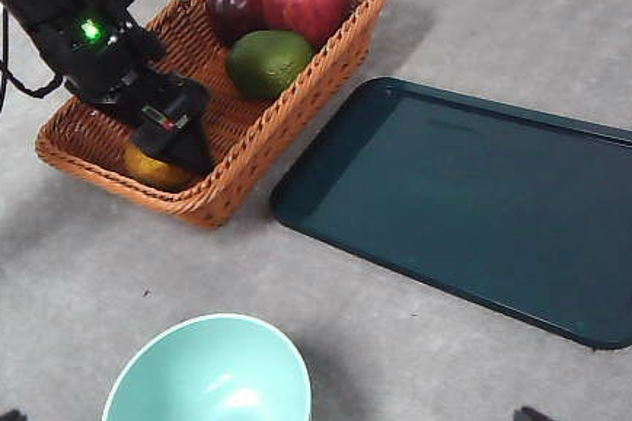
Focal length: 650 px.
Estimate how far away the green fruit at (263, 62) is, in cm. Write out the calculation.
Actual size ≈ 6.2 cm
Edge pixels: (238, 88), (294, 32)
Size in the image = √((294 − 238)² + (88 − 32)²) = 79 px
Depth = focal length × actual size ÷ size in the image = 650 × 6.2 ÷ 79 = 51.0 cm
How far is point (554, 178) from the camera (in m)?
0.44
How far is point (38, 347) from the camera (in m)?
0.48
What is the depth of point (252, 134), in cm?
46.3
